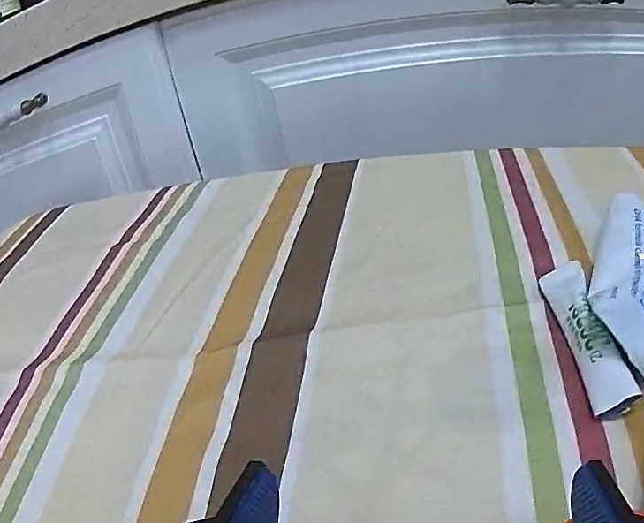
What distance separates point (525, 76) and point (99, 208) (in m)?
0.438

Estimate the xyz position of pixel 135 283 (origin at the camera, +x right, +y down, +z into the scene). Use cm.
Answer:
(-13.0, 1.2, 36.4)

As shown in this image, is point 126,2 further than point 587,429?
Yes

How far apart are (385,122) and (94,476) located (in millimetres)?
429

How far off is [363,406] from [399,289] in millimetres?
83

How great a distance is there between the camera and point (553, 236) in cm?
30.3

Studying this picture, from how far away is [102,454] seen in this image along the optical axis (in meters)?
0.235

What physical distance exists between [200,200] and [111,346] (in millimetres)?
183

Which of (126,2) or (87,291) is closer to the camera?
(87,291)

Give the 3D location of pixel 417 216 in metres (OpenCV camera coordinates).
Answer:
(0.062, -0.030, 0.353)

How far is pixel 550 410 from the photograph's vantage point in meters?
0.198

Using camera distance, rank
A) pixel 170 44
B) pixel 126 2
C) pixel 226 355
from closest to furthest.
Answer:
pixel 226 355
pixel 126 2
pixel 170 44

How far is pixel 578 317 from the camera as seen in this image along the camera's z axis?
220 millimetres

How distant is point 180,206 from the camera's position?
458mm

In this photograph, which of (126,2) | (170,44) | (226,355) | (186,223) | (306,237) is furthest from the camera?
(170,44)

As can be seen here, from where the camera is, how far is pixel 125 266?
1.280 ft

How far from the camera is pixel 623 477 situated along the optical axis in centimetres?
16.3

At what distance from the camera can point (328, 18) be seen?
1.592 ft

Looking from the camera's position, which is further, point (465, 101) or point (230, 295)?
point (465, 101)

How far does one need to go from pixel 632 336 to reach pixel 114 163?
53.0 centimetres

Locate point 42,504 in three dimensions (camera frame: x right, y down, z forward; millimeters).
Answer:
(-138, 107, 216)

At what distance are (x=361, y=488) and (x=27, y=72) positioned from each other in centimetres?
54.7

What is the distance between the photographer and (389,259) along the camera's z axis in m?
0.317
